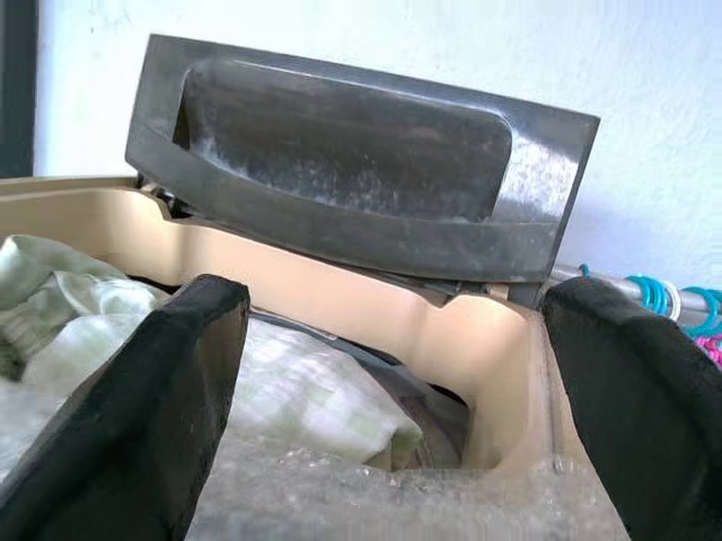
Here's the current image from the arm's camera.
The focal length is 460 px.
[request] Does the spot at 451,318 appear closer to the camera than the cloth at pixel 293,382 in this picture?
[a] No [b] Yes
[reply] [a] No
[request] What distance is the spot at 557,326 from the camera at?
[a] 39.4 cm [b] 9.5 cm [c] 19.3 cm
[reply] [b] 9.5 cm
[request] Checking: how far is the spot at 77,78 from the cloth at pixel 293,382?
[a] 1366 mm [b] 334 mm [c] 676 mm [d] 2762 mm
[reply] [c] 676 mm
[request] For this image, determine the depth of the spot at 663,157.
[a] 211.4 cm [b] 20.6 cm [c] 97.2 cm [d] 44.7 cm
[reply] [d] 44.7 cm
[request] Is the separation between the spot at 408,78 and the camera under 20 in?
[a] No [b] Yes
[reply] [b] Yes
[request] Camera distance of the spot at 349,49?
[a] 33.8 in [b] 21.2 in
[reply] [b] 21.2 in
